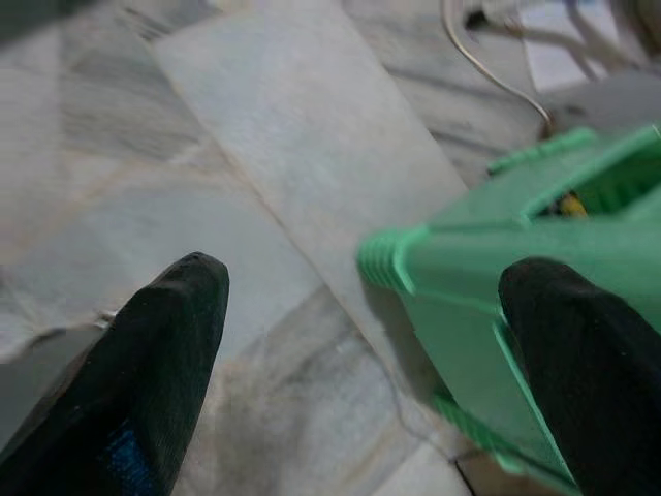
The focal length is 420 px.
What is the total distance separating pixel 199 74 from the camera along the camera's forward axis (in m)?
0.62

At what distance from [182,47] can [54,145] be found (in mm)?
229

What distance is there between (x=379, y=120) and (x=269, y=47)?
20.7 cm

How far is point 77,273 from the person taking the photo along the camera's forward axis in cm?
58.4

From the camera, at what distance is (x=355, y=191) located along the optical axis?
671 millimetres

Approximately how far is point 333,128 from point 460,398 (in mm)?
442

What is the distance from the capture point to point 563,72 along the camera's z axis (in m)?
0.76

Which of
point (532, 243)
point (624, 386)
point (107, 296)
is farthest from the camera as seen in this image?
point (107, 296)

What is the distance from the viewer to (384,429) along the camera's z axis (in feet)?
2.22

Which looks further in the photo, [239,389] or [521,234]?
[239,389]

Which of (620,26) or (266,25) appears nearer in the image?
(266,25)

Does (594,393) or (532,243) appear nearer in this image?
(594,393)

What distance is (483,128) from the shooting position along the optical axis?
0.72 m

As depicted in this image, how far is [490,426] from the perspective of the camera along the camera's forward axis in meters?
0.53

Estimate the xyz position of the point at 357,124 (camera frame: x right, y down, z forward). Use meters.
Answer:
(0.043, -0.194, 0.675)

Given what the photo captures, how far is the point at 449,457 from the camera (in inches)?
27.57

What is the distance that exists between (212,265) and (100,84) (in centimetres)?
62.4

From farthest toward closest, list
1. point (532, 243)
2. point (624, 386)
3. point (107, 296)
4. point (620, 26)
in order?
point (620, 26)
point (107, 296)
point (532, 243)
point (624, 386)

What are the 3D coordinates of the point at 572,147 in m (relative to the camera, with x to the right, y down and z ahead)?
(0.326, -0.132, 0.563)

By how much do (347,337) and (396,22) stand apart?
0.52 metres

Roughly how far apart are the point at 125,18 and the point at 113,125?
6.19 inches

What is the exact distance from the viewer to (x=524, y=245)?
1.143 ft

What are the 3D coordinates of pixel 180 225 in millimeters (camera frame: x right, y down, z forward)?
(-222, -28, 614)
